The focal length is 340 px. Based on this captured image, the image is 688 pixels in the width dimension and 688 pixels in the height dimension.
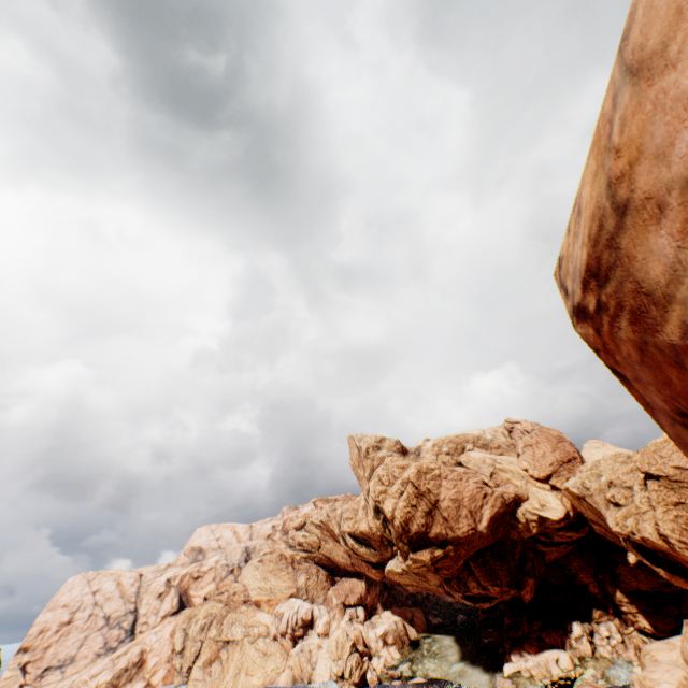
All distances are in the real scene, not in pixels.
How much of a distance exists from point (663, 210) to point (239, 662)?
10639 cm

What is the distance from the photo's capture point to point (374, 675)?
63688 millimetres

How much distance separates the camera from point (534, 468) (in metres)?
63.0

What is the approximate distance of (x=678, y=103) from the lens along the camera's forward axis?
2.12 metres

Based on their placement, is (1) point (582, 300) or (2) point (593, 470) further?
(2) point (593, 470)

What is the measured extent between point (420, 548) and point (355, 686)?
31.1 meters

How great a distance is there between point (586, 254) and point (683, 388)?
60.9 inches

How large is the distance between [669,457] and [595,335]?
1854 inches

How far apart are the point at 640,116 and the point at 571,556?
3415 inches

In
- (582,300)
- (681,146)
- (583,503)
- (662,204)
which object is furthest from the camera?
(583,503)

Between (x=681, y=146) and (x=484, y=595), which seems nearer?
(x=681, y=146)

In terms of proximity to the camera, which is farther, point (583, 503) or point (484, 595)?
point (484, 595)

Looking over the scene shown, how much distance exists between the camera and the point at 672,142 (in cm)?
222

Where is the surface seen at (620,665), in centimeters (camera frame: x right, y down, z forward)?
(4255, 4949, 5288)

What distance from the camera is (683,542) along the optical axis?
3278 cm

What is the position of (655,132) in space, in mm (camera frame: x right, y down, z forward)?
(2124, -1442, 2348)

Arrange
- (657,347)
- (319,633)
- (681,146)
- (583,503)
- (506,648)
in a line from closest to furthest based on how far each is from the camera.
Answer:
(681,146) → (657,347) → (583,503) → (506,648) → (319,633)

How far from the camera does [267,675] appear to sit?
7412 centimetres

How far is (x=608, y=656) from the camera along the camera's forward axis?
54.6m

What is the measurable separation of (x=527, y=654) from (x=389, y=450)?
38512 mm

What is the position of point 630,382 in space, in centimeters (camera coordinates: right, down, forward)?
(291, 39, 349)

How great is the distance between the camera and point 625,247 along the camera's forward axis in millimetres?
2879

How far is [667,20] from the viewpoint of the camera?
2105 millimetres
